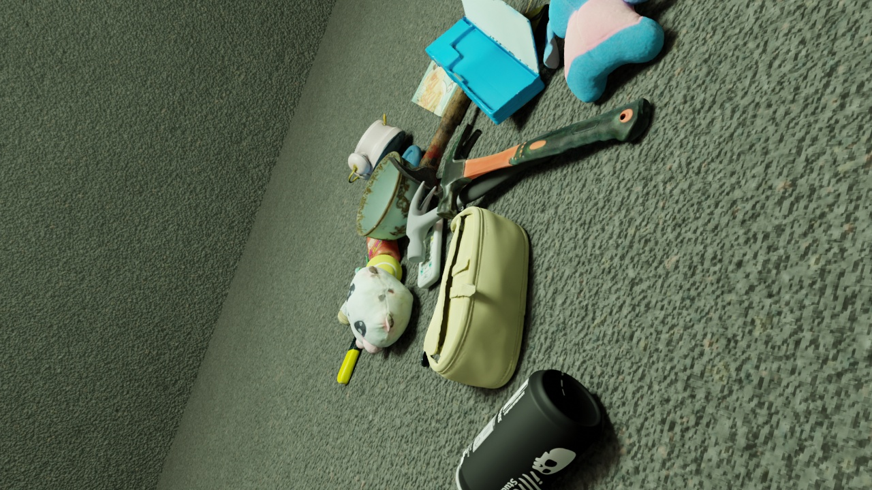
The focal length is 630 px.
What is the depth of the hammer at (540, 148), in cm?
78.8
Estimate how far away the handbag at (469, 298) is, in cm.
79.6
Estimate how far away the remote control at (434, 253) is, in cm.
100.7
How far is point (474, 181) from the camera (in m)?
0.897
